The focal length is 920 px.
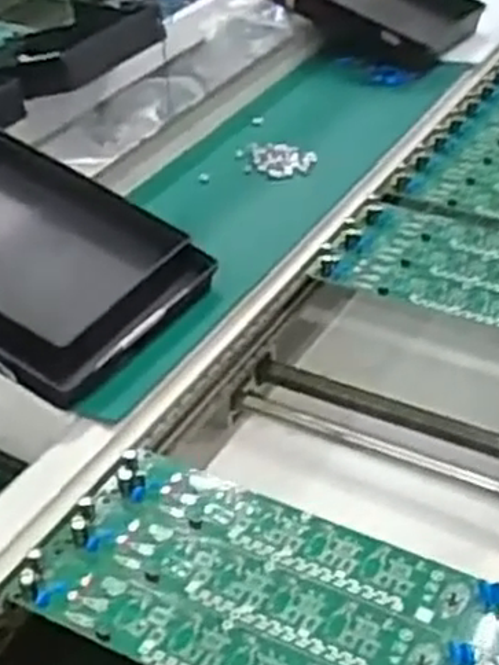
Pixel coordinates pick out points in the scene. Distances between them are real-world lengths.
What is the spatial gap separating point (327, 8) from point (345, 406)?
0.575 meters

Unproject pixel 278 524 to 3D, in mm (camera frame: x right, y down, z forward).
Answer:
(19, 124, 588)

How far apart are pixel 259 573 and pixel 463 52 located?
2.783ft

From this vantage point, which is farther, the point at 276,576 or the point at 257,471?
the point at 257,471

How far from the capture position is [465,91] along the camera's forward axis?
110.5 centimetres

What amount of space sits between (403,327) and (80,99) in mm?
482

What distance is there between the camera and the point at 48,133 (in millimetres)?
1104

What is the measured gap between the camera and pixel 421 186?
0.948 metres

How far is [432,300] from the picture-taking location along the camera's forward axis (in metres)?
0.788

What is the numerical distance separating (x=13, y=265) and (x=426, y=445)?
0.397 metres

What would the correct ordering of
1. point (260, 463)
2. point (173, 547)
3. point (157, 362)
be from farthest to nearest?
point (260, 463), point (157, 362), point (173, 547)

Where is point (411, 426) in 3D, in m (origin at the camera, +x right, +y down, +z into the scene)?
(0.136, 0.079, 0.765)

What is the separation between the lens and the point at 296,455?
803 millimetres

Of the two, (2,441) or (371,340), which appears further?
(371,340)

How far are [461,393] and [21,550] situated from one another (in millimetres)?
441

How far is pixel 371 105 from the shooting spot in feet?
3.606

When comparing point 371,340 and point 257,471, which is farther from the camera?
point 371,340

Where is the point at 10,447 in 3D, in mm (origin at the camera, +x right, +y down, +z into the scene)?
(-209, 101, 814)

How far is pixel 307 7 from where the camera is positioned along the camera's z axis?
115.3cm

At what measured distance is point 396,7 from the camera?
4.029 feet

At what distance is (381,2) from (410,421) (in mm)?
682

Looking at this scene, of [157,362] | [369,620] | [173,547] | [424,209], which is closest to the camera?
[369,620]

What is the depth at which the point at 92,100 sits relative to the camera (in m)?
1.134
